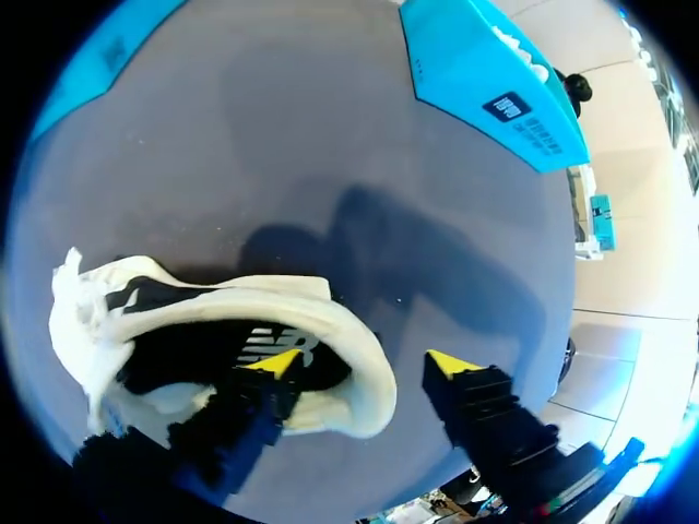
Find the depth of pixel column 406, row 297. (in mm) About 223 mm.
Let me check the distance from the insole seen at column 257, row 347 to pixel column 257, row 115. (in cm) About 19.2 cm.
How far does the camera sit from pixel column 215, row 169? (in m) About 0.147 m.
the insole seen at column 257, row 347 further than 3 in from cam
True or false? True.
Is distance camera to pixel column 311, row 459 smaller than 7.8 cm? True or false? False.
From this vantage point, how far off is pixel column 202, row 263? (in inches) About 5.8 in.
